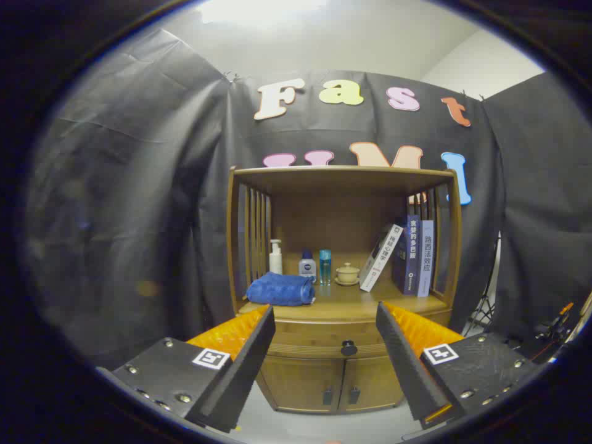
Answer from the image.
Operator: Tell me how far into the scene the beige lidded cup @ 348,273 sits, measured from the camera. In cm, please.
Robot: 62.7 centimetres
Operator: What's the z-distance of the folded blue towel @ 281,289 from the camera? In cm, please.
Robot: 48.2 centimetres
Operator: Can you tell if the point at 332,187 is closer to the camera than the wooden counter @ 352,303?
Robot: No
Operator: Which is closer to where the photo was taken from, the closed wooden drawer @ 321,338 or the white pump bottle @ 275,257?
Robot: The closed wooden drawer
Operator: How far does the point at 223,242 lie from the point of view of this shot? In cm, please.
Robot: 82.3 centimetres
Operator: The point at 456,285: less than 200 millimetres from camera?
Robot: No
